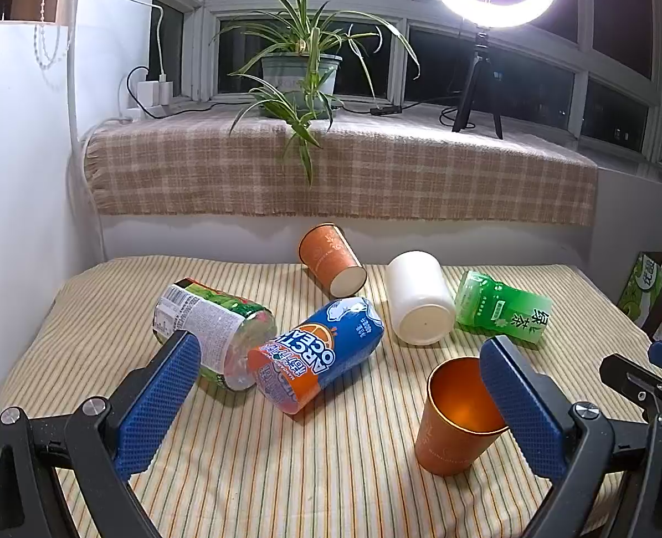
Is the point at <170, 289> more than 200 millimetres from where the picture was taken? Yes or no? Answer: yes
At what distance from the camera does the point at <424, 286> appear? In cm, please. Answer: about 34.8 centimetres
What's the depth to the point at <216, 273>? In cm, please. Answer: about 46.6 centimetres
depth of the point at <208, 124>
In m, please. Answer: about 0.451 metres
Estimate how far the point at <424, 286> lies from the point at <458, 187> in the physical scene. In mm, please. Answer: about 232 millimetres
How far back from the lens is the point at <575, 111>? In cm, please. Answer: about 112.6 centimetres
